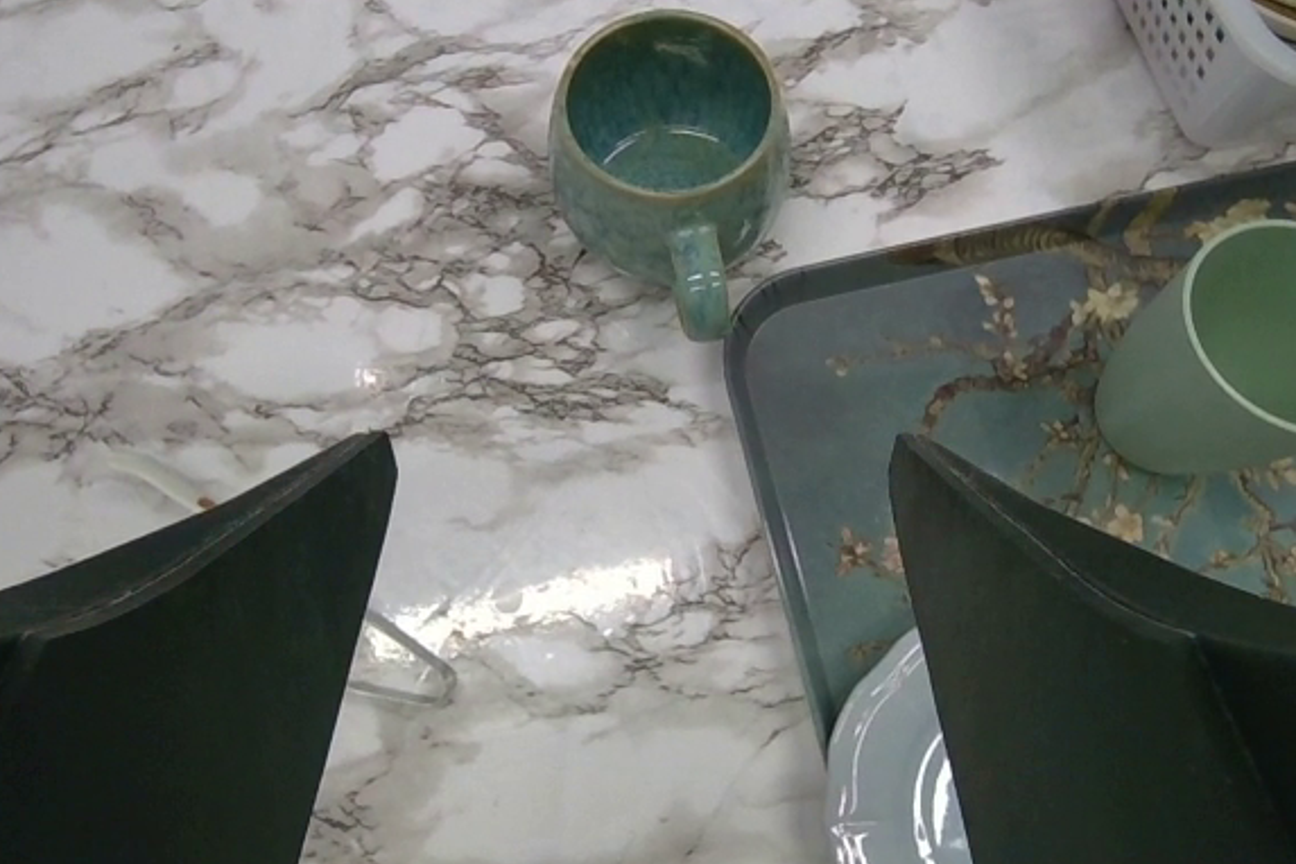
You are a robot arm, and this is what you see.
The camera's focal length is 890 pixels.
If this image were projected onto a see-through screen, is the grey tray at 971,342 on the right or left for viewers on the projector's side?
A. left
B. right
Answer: B
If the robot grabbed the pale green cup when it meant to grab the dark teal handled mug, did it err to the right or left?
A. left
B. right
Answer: B
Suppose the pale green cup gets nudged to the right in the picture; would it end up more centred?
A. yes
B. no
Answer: B
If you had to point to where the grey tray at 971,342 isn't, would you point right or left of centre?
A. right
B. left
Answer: B
